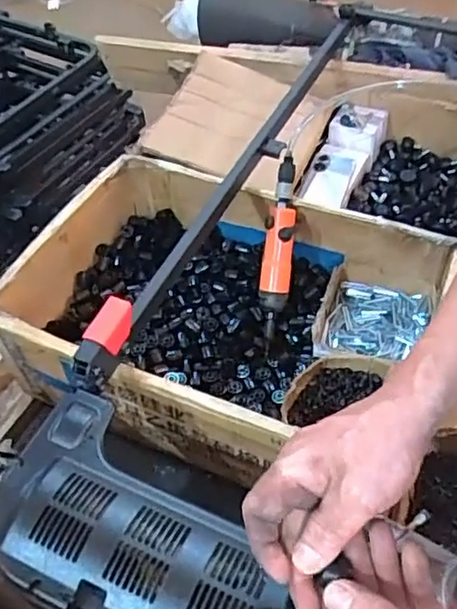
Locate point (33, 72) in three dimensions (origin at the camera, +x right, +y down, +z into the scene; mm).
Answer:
(-637, -761, 1985)

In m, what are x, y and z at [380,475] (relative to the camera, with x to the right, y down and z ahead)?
(0.096, 0.107, 0.382)

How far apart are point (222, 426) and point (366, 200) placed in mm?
514

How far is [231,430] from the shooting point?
0.641 meters

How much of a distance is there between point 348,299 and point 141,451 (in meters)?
0.359

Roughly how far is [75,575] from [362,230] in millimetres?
545

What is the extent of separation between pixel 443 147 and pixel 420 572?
0.822 meters

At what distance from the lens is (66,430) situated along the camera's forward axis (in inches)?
22.21

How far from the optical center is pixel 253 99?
42.96 inches

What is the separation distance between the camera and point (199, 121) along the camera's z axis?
41.16 inches

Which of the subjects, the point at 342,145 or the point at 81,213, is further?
the point at 342,145

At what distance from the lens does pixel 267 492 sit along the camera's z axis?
40.9 centimetres

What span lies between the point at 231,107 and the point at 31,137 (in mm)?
714

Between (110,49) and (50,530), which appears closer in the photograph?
(50,530)

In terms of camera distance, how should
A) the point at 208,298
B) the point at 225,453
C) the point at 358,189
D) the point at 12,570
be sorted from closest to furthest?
the point at 12,570
the point at 225,453
the point at 208,298
the point at 358,189

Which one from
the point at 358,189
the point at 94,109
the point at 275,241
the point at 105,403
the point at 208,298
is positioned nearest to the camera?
the point at 105,403

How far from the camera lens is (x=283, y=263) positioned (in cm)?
81.9

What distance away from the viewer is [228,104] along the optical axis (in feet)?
3.540

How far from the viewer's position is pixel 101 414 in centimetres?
56.8

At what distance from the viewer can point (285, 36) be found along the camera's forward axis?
1152mm

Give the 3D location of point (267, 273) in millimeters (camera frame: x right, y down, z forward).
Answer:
(52, -42, 813)

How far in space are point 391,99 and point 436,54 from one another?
0.108 m
